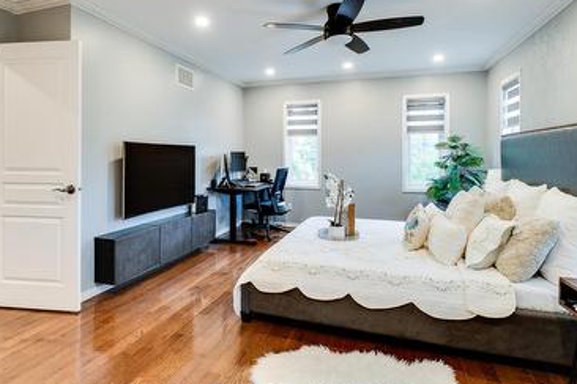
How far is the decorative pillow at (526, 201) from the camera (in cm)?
281.3
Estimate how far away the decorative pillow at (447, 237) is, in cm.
263.1
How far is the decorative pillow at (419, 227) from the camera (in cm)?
297.3
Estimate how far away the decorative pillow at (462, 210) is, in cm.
282.2
